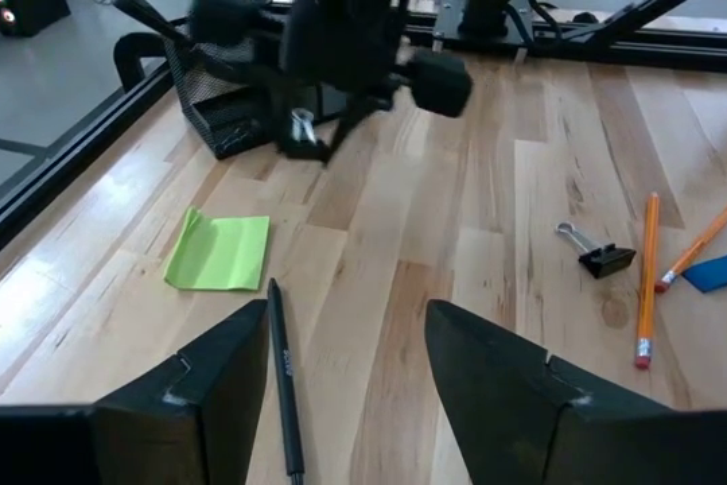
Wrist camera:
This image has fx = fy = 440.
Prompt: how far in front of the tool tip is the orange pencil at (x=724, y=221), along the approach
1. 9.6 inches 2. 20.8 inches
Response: 1

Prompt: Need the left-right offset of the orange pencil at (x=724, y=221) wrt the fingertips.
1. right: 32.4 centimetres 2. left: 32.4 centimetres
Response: 1

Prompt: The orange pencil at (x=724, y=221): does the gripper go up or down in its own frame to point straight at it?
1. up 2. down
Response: 2

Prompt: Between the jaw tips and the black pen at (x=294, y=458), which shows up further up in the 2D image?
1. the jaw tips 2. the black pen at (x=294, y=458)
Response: 1

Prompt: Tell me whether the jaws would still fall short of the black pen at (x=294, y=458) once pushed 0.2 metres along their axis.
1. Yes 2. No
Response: 2

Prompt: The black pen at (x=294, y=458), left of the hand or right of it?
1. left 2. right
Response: 1

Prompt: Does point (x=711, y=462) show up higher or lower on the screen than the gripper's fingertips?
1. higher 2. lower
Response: 2

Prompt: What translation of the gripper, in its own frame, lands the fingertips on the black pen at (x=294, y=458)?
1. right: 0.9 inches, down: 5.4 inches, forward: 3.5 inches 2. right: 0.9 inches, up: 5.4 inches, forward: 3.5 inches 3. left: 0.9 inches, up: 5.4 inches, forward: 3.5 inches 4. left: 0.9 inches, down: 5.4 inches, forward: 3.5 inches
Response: 4

